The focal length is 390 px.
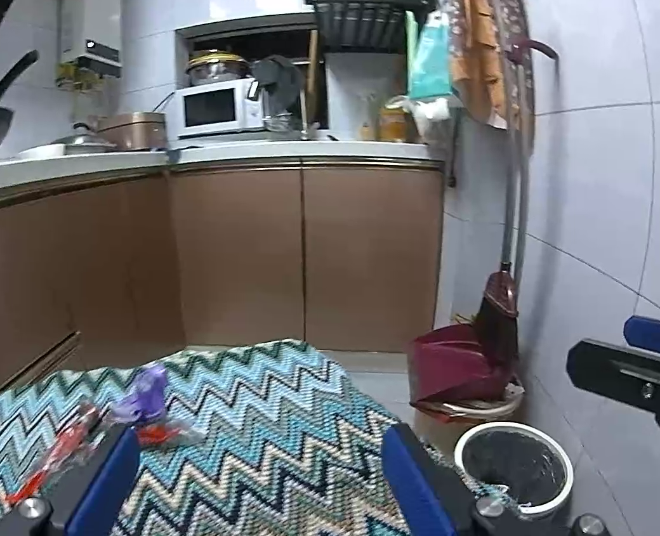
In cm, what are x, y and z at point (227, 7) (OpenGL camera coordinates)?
(-42.3, 129.8, -155.6)

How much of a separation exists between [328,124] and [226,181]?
68.4 centimetres

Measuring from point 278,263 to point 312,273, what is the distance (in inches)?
4.58

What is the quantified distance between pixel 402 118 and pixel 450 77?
64.8 cm

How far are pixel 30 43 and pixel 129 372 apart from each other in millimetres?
1469

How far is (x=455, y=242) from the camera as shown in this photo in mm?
1131

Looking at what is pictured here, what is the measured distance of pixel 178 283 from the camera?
1.316 meters

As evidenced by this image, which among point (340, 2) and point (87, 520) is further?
point (340, 2)

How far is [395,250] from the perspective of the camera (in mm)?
1272

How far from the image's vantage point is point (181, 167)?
120.7cm

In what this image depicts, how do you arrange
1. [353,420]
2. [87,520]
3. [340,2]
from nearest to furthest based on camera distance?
1. [87,520]
2. [353,420]
3. [340,2]

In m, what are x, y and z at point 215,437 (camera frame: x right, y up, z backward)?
(-0.119, -0.179, -0.372)

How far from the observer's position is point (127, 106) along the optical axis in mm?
1651

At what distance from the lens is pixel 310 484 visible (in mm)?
313

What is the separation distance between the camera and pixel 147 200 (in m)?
1.075

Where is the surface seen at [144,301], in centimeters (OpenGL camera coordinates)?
(-54.6, -9.1, -105.9)

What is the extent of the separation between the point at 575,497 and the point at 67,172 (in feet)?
4.012

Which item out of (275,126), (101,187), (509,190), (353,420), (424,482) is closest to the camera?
(424,482)

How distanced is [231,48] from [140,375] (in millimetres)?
2002

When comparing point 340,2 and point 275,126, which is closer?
point 340,2

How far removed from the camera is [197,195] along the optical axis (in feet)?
4.049

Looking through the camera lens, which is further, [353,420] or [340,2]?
[340,2]

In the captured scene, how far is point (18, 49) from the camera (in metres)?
0.945
